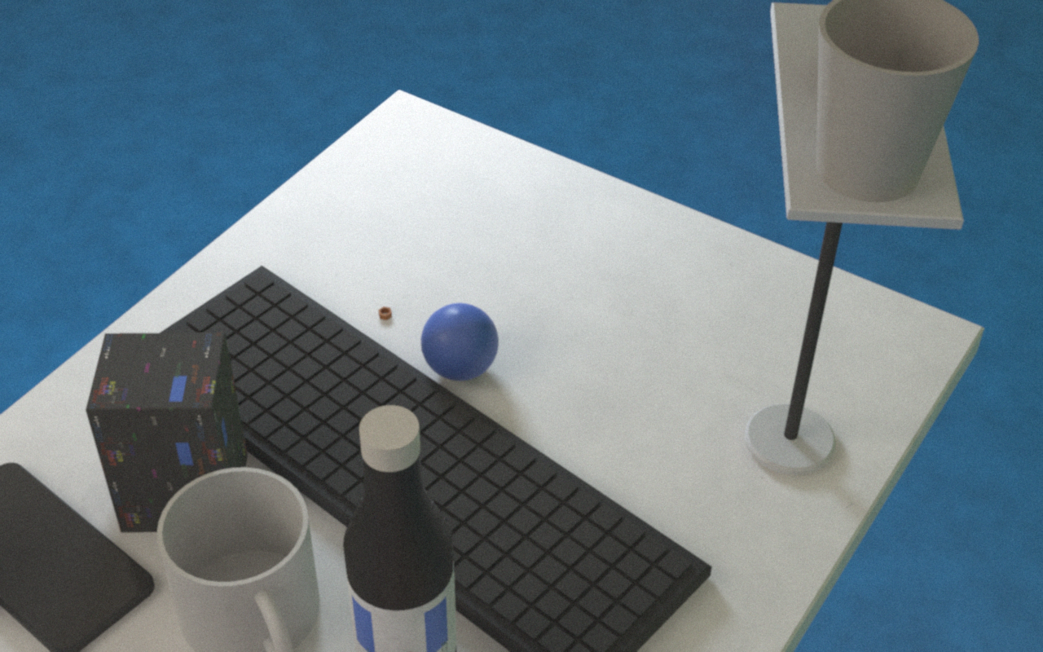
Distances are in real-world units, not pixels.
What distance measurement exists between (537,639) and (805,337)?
263mm

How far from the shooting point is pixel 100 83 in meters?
2.539

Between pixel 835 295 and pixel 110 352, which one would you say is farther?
pixel 835 295

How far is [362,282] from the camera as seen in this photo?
1.168m

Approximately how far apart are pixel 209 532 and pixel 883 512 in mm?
1155

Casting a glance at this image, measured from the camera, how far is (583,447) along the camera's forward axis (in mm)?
1047

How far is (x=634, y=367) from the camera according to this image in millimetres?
1104

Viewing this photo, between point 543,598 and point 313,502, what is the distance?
0.180 meters

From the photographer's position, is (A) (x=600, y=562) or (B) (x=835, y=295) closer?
(A) (x=600, y=562)

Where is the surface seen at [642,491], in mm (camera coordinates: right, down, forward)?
(83, 114, 1019)

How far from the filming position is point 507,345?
1120mm

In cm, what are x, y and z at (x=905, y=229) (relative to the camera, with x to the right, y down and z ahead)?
(59.0, -14.8, 228.7)

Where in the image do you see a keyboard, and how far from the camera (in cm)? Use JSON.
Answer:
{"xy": [482, 477], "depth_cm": 100.9}

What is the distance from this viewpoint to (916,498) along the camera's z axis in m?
1.908

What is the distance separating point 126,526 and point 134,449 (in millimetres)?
80

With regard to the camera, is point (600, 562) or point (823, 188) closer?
point (823, 188)

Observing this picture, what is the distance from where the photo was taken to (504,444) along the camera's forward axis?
3.367 feet

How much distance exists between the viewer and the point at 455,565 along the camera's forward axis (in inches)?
37.66

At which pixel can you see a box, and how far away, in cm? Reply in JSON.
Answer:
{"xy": [162, 418], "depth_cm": 91.1}
